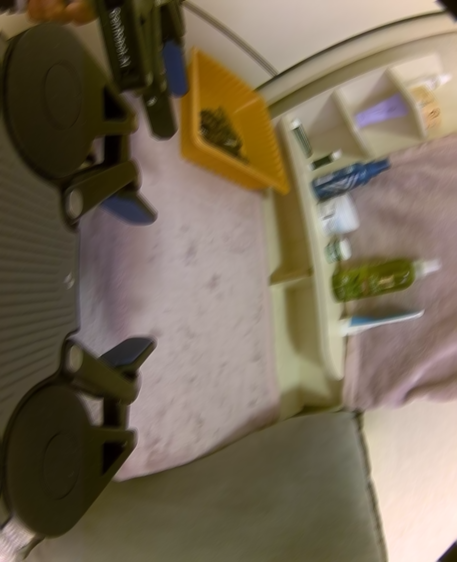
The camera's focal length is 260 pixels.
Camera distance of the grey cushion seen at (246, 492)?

approx. 198 millimetres

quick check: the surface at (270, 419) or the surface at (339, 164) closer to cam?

the surface at (270, 419)

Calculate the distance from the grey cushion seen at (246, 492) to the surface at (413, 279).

approx. 348 millimetres

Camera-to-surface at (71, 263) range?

approx. 56 millimetres

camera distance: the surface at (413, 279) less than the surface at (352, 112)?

yes

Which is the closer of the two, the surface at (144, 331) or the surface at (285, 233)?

the surface at (144, 331)

